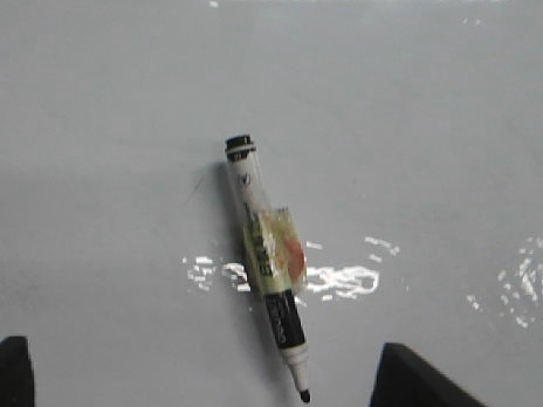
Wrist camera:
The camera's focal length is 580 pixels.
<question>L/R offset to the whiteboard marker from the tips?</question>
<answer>Close to 34 mm to the right.</answer>
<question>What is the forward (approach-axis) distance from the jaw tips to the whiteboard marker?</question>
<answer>154 mm or so.</answer>
